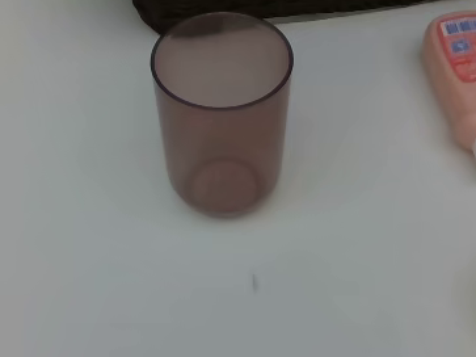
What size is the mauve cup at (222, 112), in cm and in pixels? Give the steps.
Physical span ≈ 10.6 cm
Edge pixels: (222, 13), (222, 215)
Span in pixels = 215 - 13 = 202 px
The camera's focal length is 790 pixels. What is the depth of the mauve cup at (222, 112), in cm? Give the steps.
Distance from the camera = focal length * physical span / span in pixels = 790 * 10.6 / 202 = 41.5 cm
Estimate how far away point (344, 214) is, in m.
0.44
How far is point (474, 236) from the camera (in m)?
0.42
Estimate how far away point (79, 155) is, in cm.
46.7
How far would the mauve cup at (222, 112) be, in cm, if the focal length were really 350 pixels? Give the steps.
Distance from the camera = focal length * physical span / span in pixels = 350 * 10.6 / 202 = 18.4 cm
